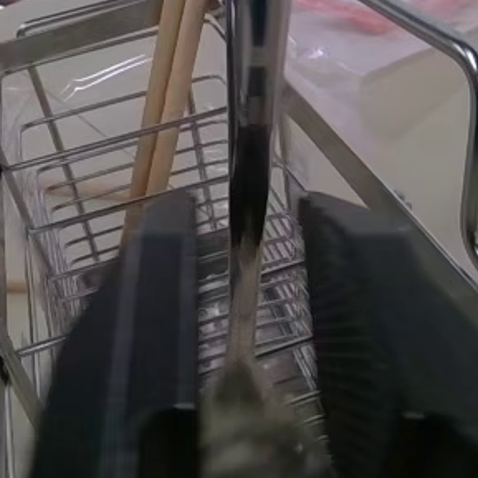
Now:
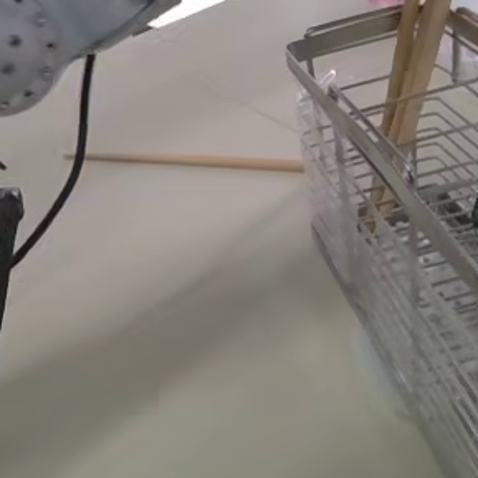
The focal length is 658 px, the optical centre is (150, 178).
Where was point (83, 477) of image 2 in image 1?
out of view
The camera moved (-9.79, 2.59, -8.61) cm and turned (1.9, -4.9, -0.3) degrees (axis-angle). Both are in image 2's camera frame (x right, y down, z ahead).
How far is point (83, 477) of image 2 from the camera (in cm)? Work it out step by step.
Match in image 1: out of view, so can't triangulate
Depth ~ 31.7 cm
